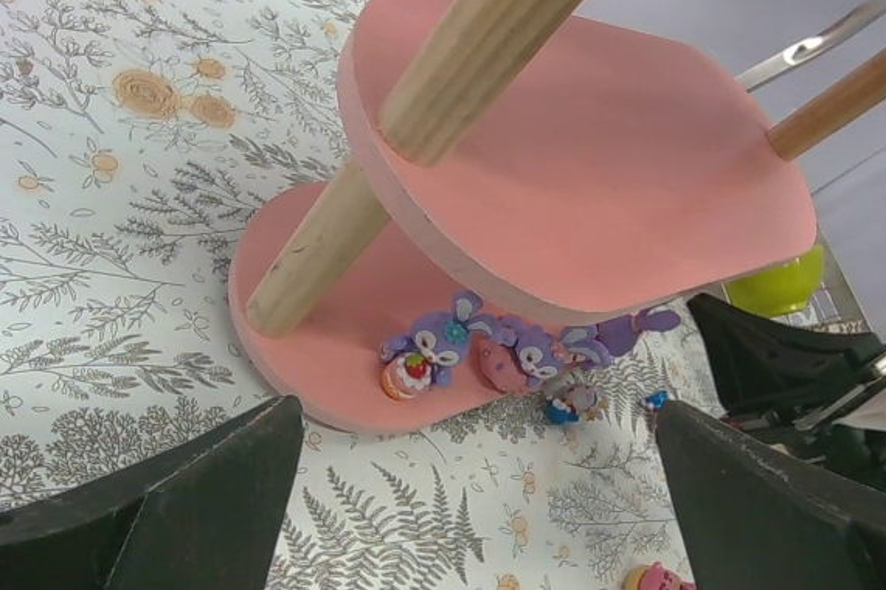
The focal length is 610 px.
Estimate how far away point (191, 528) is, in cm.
9.5
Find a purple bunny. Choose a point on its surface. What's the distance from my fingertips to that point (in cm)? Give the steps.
Where the fingertips would meet: pixel (478, 411), depth ≈ 14.9 cm
Purple bunny: pixel (439, 336), depth ≈ 35.1 cm
Ahead = object depth - fingertip depth = 35.1 - 14.9 = 20.2 cm
Right of the fingertips ≈ -2.4 cm
Down from the fingertips ≈ -1.9 cm
Straight-line distance = √(ahead² + right² + down²) = √(20.2² + (-2.4)² + (-1.9)²) = 20.4 cm
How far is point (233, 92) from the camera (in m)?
0.43
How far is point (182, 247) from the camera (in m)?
0.36
